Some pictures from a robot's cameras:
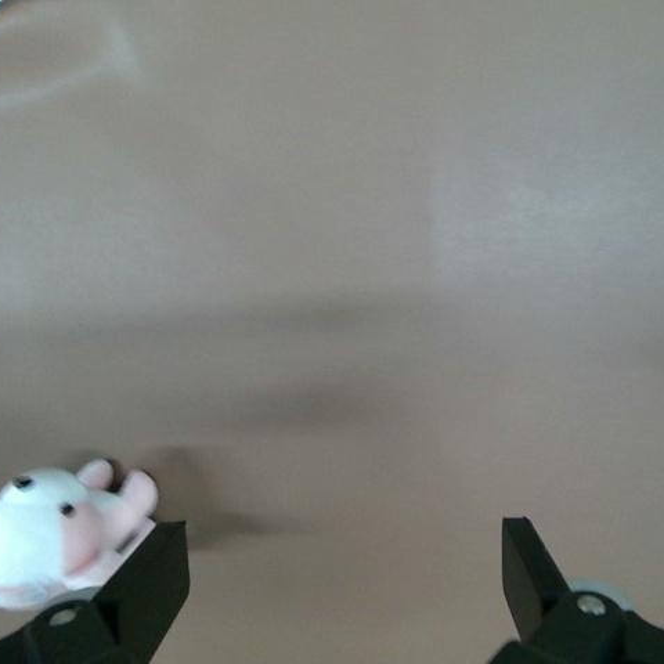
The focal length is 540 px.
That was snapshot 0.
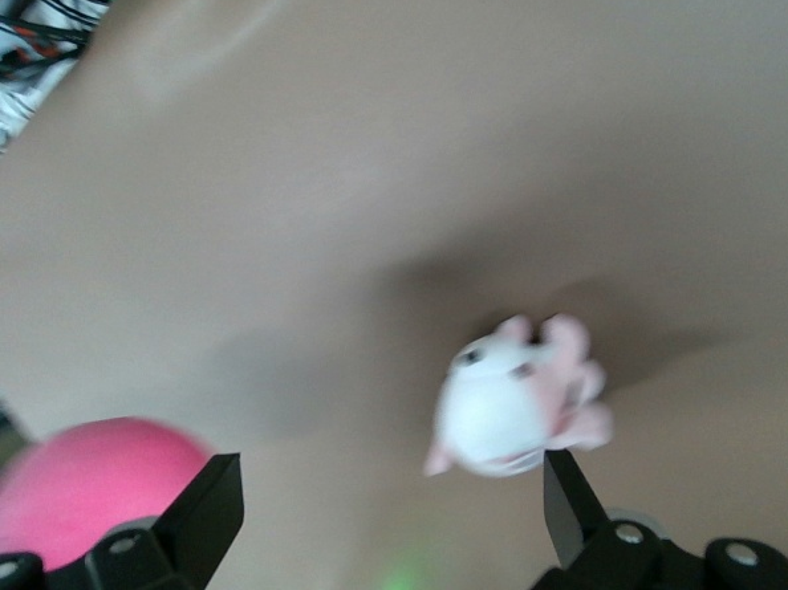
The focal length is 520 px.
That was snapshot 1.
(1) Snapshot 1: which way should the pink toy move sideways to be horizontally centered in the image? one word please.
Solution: Left.
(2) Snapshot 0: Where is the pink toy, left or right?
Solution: Left.
